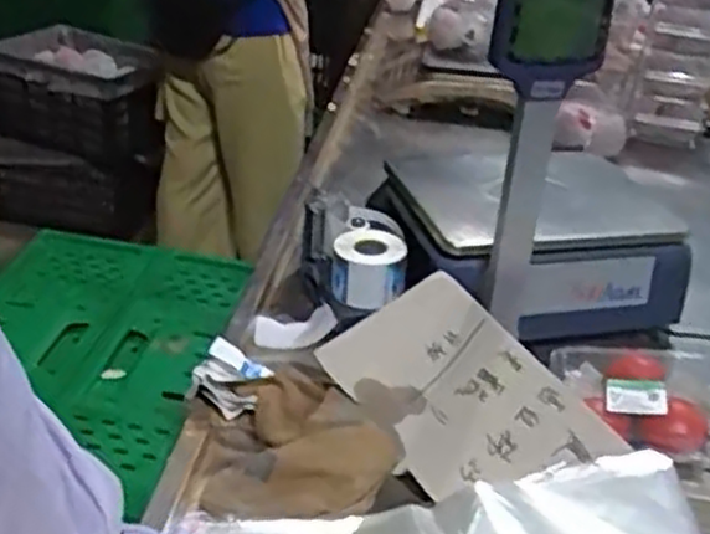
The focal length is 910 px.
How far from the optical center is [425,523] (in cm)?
83.0

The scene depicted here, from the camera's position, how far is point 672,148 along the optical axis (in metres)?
1.77

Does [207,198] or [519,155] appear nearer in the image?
[519,155]

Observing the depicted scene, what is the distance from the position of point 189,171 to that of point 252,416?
131.1 centimetres

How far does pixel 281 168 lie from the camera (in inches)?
79.19

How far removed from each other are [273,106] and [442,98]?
43.4 centimetres

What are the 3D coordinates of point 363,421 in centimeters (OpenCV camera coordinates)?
(0.8, 14.6, 86.5)

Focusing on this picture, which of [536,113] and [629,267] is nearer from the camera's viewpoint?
[536,113]

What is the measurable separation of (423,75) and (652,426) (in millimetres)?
1042

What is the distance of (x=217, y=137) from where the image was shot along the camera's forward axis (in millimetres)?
2081

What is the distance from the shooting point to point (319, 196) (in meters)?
1.17

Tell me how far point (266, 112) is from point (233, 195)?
212 millimetres

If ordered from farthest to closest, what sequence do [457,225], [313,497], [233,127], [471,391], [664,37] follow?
[233,127] → [664,37] → [457,225] → [471,391] → [313,497]

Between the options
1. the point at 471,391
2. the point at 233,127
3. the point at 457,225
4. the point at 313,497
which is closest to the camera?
the point at 313,497

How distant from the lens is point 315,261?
3.796ft

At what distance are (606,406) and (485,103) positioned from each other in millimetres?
890

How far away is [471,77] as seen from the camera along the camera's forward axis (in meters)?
1.72

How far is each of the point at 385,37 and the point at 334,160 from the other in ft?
2.70

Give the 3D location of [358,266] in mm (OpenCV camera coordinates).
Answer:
(4, -1, 1043)

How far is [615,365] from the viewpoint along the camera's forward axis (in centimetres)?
96.8

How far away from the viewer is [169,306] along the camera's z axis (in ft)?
4.23

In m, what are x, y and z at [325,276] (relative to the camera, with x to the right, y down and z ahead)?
(-0.036, 0.011, 1.120)

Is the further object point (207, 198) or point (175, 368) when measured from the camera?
point (207, 198)
